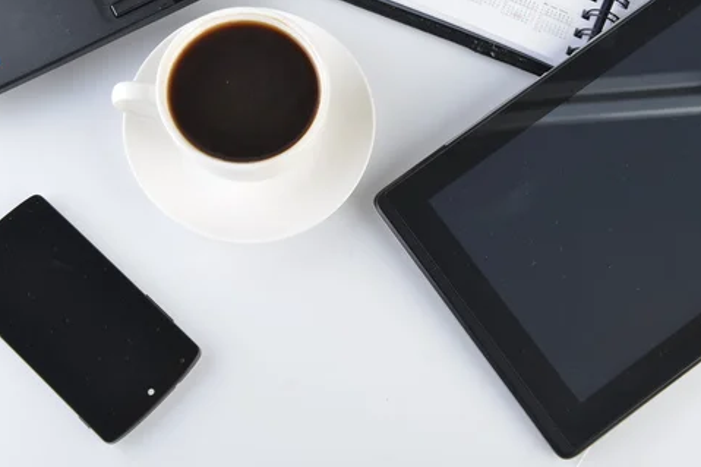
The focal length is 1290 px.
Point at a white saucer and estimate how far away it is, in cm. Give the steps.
Position in the image: (262, 196)
Edges: (148, 193), (373, 132)
Span in the image = sqrt((373 - 148)^2 + (193 - 132)^2) = 233 px
True span: about 13.3 cm
Depth = focal length * true span / span in the image = 1290 * 13.3 / 233 = 73.6 cm
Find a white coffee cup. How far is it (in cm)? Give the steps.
Position in the image: (163, 110)
Edges: (116, 85), (327, 114)
Span in the image = sqrt((327 - 116)^2 + (114 - 85)^2) = 213 px
True span: about 11.3 cm
Depth = focal length * true span / span in the image = 1290 * 11.3 / 213 = 68.4 cm
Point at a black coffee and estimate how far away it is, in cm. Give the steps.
Position in the image: (243, 92)
Edges: (169, 92), (319, 91)
Span in the image = sqrt((319 - 169)^2 + (92 - 91)^2) = 150 px
True span: about 8.1 cm
Depth = focal length * true span / span in the image = 1290 * 8.1 / 150 = 69.7 cm
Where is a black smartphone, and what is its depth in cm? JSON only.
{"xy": [72, 316], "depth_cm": 73.8}
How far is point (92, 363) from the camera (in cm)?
73.3
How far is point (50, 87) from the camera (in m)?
0.771
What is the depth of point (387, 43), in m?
0.787
